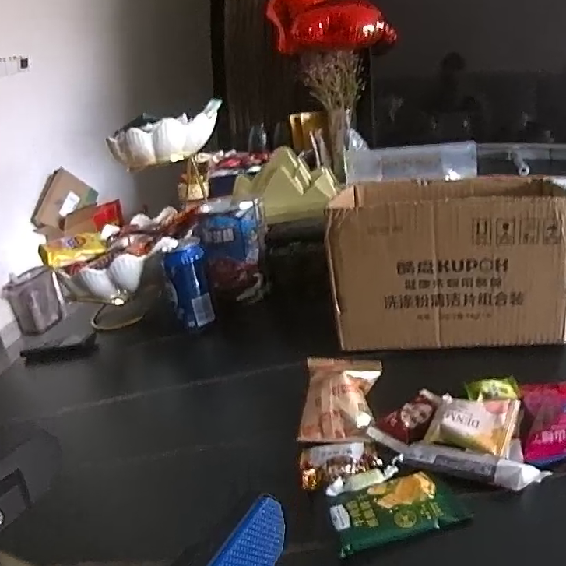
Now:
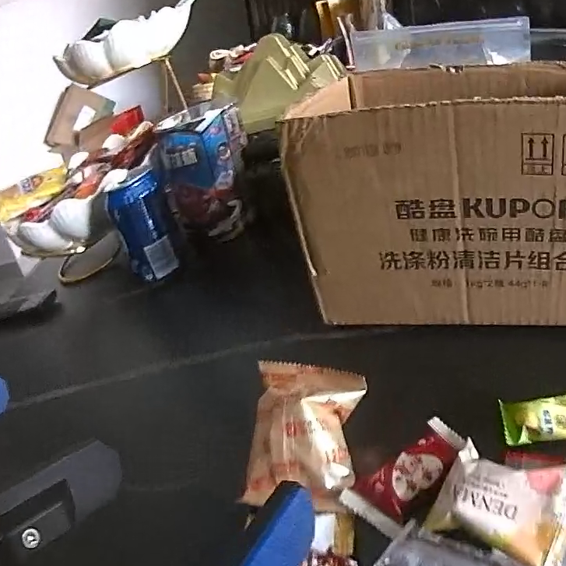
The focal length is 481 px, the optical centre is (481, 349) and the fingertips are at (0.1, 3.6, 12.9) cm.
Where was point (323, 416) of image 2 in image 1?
[355, 385]
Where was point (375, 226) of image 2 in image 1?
[383, 278]
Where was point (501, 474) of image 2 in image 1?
[468, 402]
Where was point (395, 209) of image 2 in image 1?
[396, 267]
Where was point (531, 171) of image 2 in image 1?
[478, 242]
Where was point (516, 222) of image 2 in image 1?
[470, 274]
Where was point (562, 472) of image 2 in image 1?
[504, 402]
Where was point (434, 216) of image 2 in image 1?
[420, 272]
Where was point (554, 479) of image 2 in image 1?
[500, 405]
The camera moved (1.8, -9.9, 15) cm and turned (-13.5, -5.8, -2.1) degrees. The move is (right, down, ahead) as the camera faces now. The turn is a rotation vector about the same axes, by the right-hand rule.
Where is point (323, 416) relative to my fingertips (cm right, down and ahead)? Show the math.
Match in image 1: (355, 385)
Lens distortion: small
Without the rotation = (355, 385) rotated by (13.5, 5.8, 2.1) degrees = (406, 268)
Disparity in y = 268 - 416 = -148 px
Pixels from centre = 268 - 349 = -81 px
Depth = (focal length × move down - pixels from centre × move ahead) / disparity = (481 × (-9.9) - (-81) × 15) / (-148) = (-4761.9 - (-1215)) / (-148) = -3546.9 / (-148) = 24.0 cm
Right of the camera ≈ -8.2 cm
Down from the camera ≈ 3.5 cm
Offset = (right, down, depth) - fingertips = (-8.2, 3.5, 24.0) - (0.1, 3.6, 12.9) = (-8.3, -0.1, 11.1) cm
Would the fingertips close on that exact spot? no
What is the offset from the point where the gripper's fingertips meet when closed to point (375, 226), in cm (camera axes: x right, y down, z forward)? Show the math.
Match in image 1: (383, 278)
Lens distortion: small
Without the rotation = (383, 278) rotated by (13.5, 5.8, 2.1) degrees = (433, 155)
Disparity in y = 155 - 226 = -71 px
Pixels from centre = 155 - 349 = -194 px
Depth = (focal length × move down - pixels from centre × move ahead) / disparity = (481 × (-9.9) - (-194) × 15) / (-71) = (-4761.9 - (-2910)) / (-71) = -1851.9 / (-71) = 26.1 cm
Right of the camera ≈ -6.0 cm
Down from the camera ≈ -7.0 cm
Offset = (right, down, depth) - fingertips = (-6.0, -7.0, 26.1) - (0.1, 3.6, 12.9) = (-6.1, -10.6, 13.2) cm
Would the fingertips close on that exact spot? no
